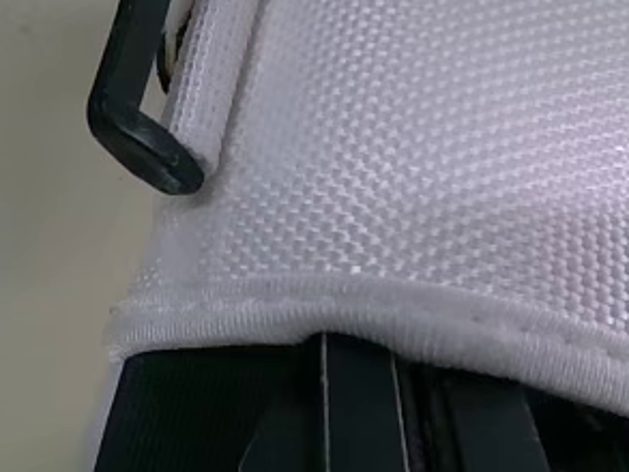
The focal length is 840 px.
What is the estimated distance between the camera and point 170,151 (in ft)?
0.273

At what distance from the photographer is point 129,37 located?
0.276 feet

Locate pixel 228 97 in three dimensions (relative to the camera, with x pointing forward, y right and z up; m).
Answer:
(0.089, -0.009, 0.015)

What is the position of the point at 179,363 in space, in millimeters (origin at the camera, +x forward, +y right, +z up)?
(84, -13, -13)

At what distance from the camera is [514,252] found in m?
0.074

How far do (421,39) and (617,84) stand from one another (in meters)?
0.021

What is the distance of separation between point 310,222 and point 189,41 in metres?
0.026

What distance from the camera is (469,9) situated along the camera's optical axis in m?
0.090

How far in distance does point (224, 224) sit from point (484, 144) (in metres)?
0.027

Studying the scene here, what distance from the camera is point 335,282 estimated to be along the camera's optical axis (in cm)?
7.3

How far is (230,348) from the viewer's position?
0.080 meters

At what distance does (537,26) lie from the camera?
0.090 metres

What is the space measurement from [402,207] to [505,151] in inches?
0.49

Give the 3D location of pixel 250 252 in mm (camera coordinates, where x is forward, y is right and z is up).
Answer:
(80, -6, -1)

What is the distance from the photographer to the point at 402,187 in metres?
0.078

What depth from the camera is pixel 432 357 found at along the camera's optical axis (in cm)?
7.0

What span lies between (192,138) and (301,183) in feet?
0.042
